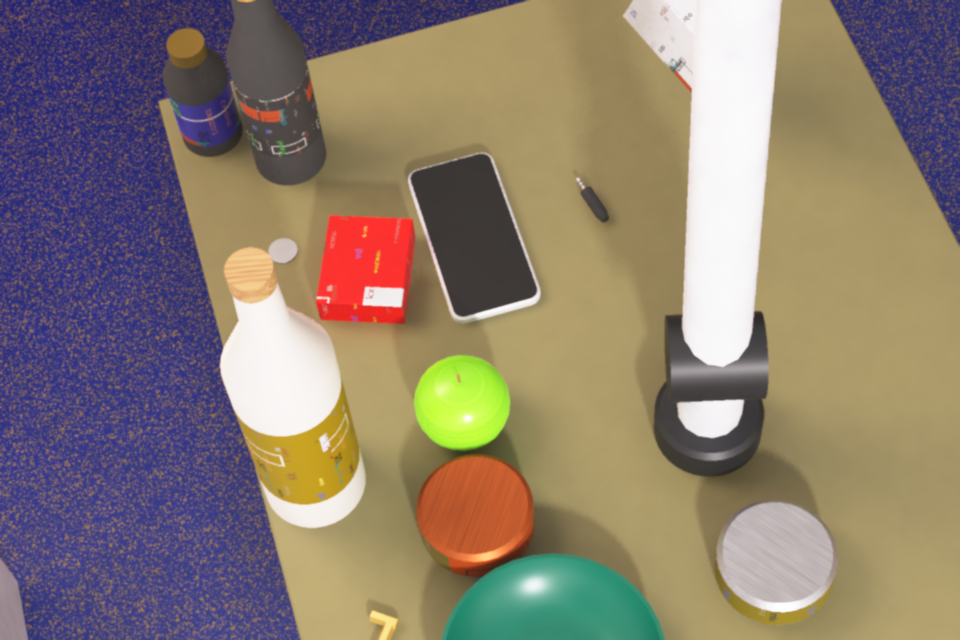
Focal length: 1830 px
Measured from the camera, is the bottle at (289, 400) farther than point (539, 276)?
no
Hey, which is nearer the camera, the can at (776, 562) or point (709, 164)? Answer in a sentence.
From the camera's viewpoint, the closer of the can at (776, 562) and point (709, 164) is point (709, 164).
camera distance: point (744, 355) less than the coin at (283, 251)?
yes
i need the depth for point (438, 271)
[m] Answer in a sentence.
From the lens, point (438, 271) is about 1.45 meters away.
